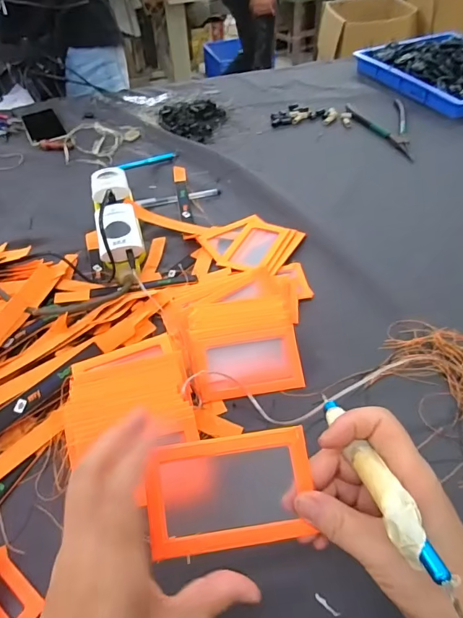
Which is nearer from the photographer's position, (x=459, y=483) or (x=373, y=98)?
(x=459, y=483)

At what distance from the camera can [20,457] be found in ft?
1.23

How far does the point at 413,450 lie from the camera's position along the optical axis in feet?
0.84

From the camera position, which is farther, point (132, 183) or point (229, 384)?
point (132, 183)

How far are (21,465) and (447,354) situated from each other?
1.402 feet

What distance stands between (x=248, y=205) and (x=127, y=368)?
0.36 metres

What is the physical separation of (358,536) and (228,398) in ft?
0.64

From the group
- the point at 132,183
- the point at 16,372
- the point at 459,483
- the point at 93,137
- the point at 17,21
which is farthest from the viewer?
the point at 17,21

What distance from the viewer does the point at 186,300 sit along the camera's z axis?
18.52 inches

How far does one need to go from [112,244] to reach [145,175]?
0.27 m

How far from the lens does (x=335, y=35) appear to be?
232.4cm

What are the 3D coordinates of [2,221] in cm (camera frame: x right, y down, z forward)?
(-36.6, -13.9, 64.8)

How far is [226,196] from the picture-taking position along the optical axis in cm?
69.2

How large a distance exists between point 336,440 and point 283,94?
87.2 cm

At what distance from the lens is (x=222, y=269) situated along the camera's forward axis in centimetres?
55.2

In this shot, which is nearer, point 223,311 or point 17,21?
point 223,311

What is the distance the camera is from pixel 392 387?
425 mm

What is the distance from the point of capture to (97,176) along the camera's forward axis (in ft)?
2.08

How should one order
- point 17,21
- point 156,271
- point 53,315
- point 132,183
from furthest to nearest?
point 17,21
point 132,183
point 156,271
point 53,315

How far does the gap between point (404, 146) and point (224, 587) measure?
0.74 meters

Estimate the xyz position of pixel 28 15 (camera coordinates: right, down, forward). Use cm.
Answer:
(-44.6, -64.2, 89.9)

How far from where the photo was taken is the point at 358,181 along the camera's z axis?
0.70 m

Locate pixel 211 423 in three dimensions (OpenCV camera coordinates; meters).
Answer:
(-0.020, 0.108, 0.398)
